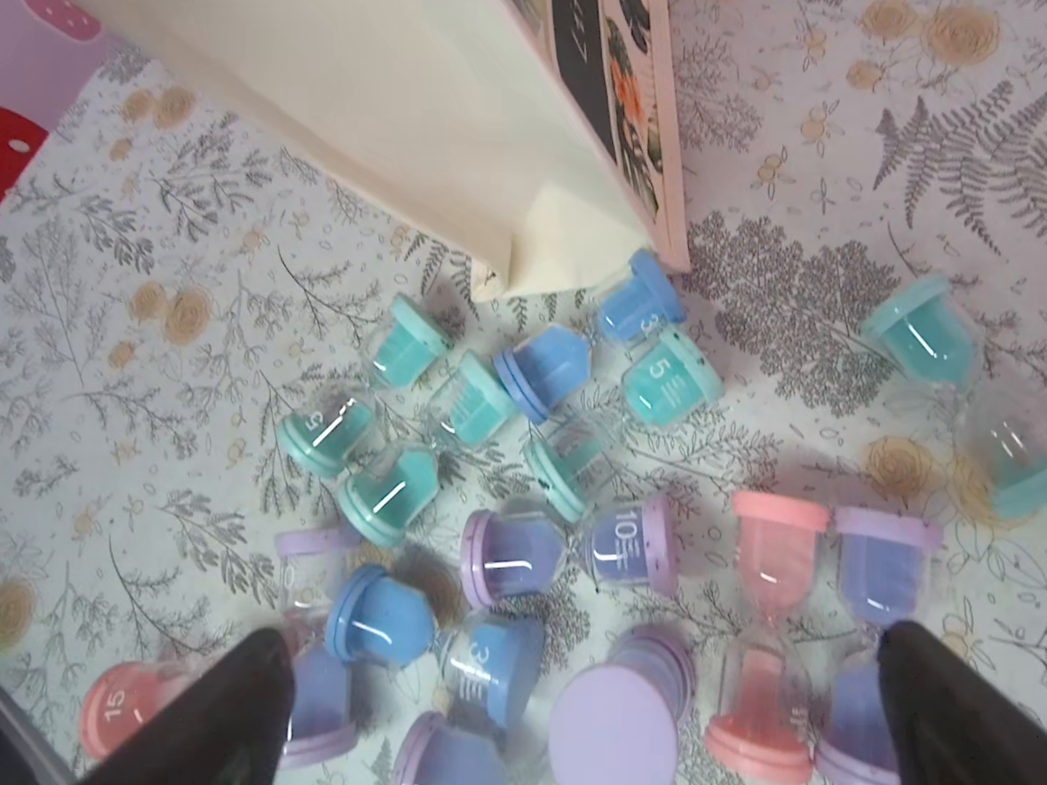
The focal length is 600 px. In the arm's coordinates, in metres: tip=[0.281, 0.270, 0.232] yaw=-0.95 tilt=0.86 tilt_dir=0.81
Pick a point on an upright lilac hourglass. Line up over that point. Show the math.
Upright lilac hourglass: at (612, 735)
Where the gripper would land: (678, 608)
Error right in the picture ≈ -0.017 m
Error up in the picture ≈ -0.034 m
Picture right, in the arm's axes = (cos(yaw), sin(yaw)) = (cos(-0.95), sin(-0.95)) = (0.582, -0.813)
Picture up, in the arm's axes = (-sin(yaw), cos(yaw)) = (0.813, 0.582)
Move = error right * picture right + error up * picture up = -0.017 * (0.582, -0.813) + (-0.034) * (0.813, 0.582) = (-0.038, -0.006) m
New position = tip + move = (0.281, 0.270) + (-0.038, -0.006) = (0.243, 0.264) m
Length of the move = sqrt((-0.038)^2 + (-0.006)^2) = 0.038 m
Already lined up (within 0.02 m)? 0.038 >= 0.02, so no
